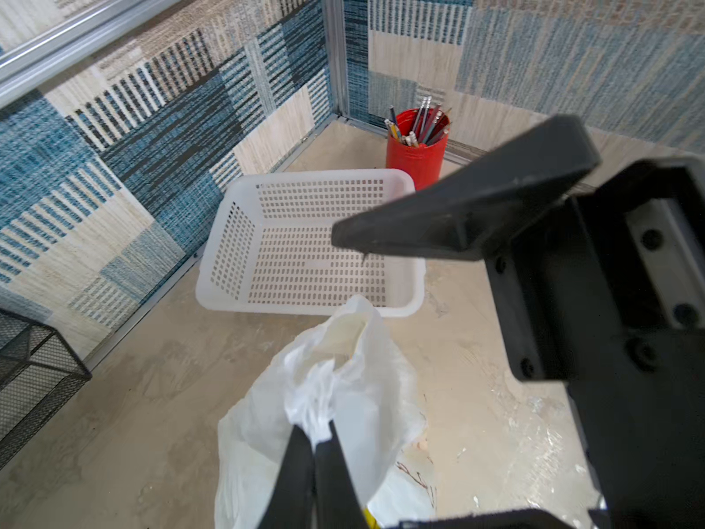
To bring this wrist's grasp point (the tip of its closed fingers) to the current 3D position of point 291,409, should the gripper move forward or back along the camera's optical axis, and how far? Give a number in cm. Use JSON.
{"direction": "back", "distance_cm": 1.7}

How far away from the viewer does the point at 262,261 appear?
59.2cm

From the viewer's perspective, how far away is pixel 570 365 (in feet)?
0.38

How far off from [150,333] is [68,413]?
0.17 meters

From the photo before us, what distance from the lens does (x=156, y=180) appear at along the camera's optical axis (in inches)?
19.44

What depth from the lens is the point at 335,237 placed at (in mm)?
110

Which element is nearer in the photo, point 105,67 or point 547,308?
point 547,308

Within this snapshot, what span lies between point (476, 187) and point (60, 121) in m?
0.52

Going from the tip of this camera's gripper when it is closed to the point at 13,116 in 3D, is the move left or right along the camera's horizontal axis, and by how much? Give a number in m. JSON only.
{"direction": "left", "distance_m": 0.401}

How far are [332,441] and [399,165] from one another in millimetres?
517

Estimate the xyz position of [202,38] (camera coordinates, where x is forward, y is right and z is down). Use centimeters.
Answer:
(45.8, -25.2, -35.4)

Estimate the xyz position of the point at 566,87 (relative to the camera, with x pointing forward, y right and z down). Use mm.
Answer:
(563, 373, -293)

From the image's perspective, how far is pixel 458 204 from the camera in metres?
0.09

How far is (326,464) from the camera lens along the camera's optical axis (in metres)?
0.07

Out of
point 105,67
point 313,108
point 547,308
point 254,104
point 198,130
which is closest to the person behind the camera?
point 547,308

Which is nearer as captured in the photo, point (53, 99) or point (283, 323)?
point (53, 99)

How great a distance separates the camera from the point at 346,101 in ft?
2.72

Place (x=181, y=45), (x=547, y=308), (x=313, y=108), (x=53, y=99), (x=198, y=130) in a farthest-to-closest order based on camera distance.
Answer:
(x=313, y=108), (x=198, y=130), (x=181, y=45), (x=53, y=99), (x=547, y=308)

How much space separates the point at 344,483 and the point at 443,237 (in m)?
0.08

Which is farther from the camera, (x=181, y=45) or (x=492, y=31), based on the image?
(x=492, y=31)

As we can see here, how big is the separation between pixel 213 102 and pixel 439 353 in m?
0.58

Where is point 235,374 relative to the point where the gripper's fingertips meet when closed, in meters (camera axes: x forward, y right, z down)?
(0.391, -0.190, 0.127)

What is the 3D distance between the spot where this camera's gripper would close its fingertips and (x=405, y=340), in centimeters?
43.0

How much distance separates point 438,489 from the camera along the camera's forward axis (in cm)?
40.9

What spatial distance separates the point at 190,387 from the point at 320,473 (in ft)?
1.68

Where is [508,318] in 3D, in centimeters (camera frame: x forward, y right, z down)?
(13.6, 6.6, 2.1)

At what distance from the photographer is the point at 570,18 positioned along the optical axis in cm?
49.2
